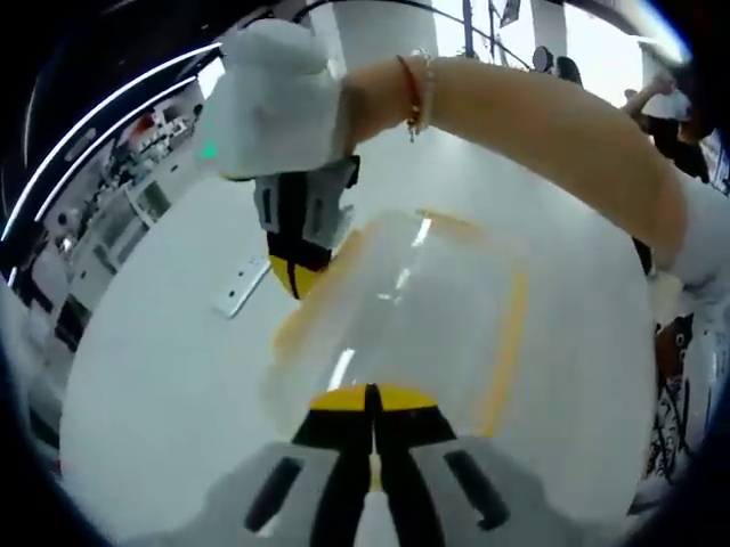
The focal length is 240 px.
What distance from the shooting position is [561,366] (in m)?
0.166

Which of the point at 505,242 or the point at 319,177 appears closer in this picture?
the point at 319,177

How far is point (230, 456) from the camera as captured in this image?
0.158 metres

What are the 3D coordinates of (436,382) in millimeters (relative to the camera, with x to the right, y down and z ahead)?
(57, 94, 189)

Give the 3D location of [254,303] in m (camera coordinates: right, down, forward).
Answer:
(-0.142, 0.037, 0.272)

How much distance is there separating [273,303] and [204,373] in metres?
0.127

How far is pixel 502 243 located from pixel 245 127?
29.6cm

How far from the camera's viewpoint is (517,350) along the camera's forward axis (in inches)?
7.47

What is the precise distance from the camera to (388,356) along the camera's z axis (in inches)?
8.34

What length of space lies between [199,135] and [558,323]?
1.039ft

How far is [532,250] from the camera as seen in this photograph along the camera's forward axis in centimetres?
25.7

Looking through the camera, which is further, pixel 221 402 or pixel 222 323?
pixel 222 323

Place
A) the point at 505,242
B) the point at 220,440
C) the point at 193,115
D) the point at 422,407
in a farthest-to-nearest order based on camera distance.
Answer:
the point at 193,115 → the point at 505,242 → the point at 220,440 → the point at 422,407

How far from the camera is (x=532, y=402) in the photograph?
15.5cm

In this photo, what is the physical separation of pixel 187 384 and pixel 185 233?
0.376 metres

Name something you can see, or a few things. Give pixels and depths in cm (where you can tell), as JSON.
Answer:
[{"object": "orange-rimmed lid", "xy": [426, 299], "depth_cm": 24.2}, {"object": "white desk", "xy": [160, 410]}, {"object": "box", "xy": [399, 320], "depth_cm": 23.2}]

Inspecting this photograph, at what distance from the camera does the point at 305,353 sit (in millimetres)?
224

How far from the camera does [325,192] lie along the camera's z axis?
14.6 cm
